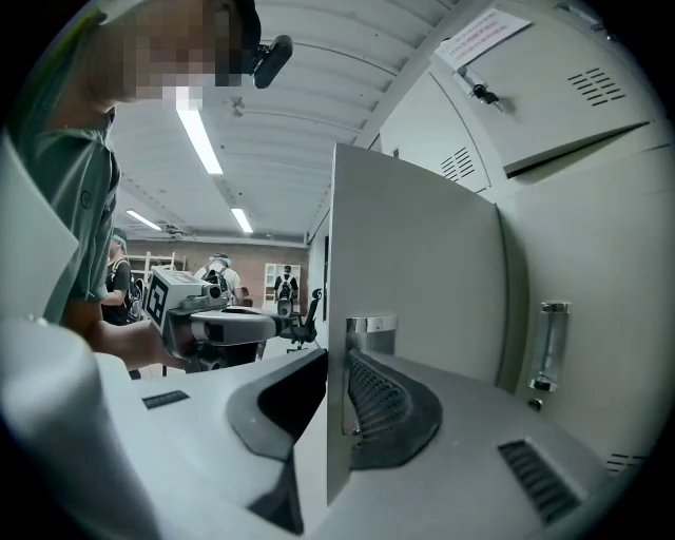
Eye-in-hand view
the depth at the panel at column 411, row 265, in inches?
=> 4.6
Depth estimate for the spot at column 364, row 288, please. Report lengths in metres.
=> 0.111
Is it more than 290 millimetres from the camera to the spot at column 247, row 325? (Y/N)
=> N
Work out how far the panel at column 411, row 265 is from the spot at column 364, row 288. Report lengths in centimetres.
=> 4.2
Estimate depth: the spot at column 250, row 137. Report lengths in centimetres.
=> 135.0
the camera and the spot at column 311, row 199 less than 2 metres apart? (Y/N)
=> N
